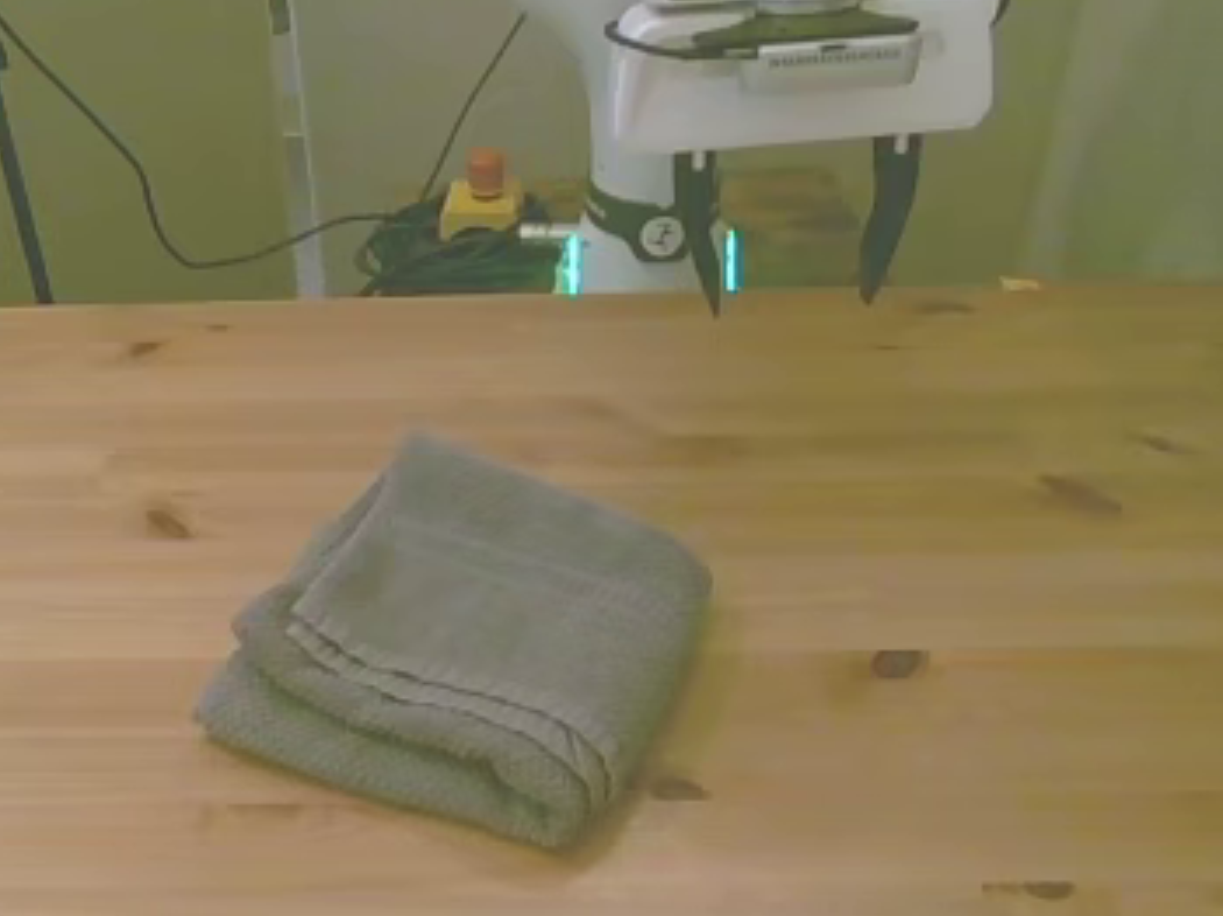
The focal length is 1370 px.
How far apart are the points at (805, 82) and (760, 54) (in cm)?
2.8
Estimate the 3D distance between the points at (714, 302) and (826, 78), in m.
0.135
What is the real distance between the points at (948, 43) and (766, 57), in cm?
9.2
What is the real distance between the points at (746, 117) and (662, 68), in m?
0.052
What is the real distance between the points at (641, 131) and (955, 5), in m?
0.166
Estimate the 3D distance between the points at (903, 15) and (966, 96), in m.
0.056
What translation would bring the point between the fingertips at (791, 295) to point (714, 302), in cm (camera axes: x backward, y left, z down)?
1.1, 4.6, 0.5
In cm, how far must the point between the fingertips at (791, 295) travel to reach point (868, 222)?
5.8
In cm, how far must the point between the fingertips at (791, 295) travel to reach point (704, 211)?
7.9
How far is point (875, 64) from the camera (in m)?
0.702
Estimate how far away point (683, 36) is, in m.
0.687
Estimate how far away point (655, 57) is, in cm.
69.6
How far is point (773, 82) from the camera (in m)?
0.705
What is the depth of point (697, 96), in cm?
70.8
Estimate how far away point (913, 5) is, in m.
0.688
